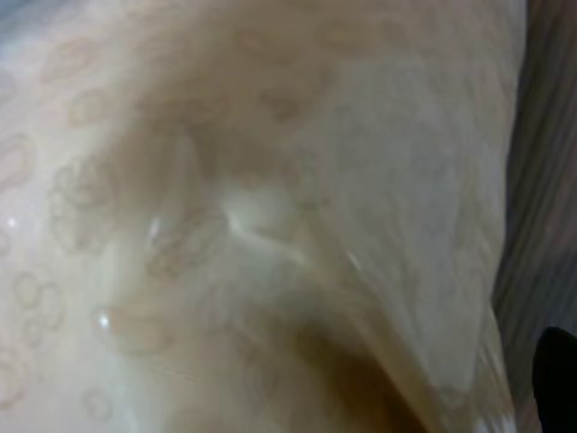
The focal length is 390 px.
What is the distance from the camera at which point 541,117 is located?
100mm

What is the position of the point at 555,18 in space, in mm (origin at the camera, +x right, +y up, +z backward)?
(64, 47, -90)

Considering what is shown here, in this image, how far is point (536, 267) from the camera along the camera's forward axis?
0.394 ft

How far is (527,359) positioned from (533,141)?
0.081 meters

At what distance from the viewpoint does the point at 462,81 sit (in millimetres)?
89

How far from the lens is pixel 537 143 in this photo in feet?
0.337

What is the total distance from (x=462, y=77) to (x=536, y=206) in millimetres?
49

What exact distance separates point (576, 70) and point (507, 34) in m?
0.025

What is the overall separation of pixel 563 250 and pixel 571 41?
0.206ft

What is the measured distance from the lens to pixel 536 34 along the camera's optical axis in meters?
0.090

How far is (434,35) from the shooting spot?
0.083m

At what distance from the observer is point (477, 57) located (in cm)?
8.8

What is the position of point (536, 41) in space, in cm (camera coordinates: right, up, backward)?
(6.0, 4.2, -9.1)

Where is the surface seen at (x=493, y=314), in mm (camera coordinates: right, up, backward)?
(66, -32, -123)

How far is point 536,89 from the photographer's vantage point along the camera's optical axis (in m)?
0.096

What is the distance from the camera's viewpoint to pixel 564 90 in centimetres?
9.8
